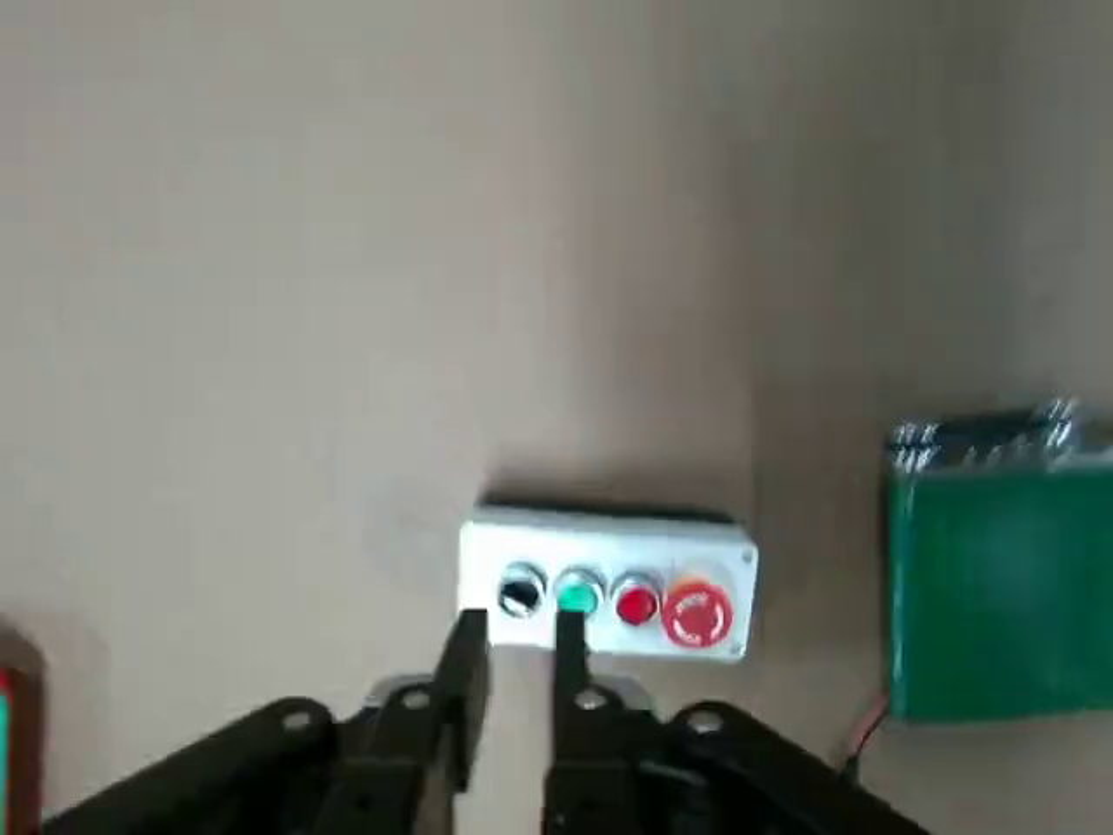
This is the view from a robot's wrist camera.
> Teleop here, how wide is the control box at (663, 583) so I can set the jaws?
79 millimetres
